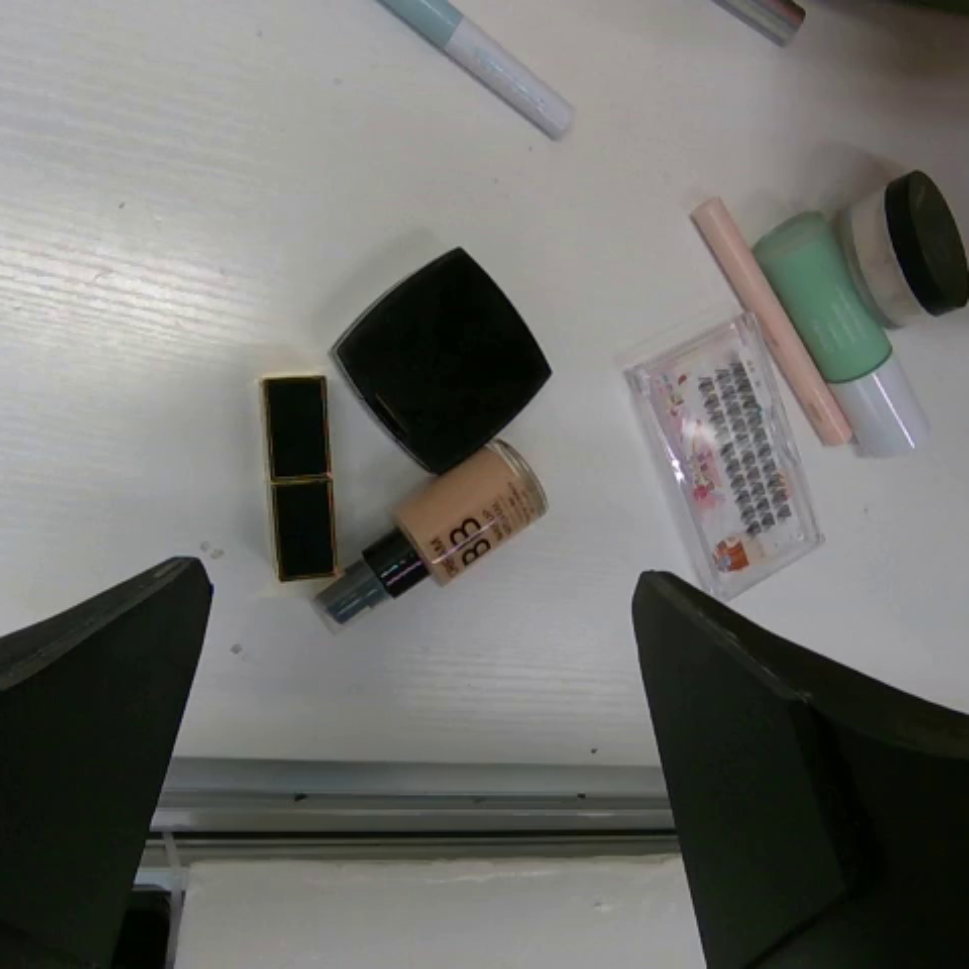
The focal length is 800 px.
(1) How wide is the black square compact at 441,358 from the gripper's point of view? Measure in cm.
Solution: 6.7 cm
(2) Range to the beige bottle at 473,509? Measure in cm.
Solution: 29.2 cm
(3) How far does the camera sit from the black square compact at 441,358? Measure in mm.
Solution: 294 mm
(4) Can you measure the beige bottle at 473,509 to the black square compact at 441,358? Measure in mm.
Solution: 57 mm
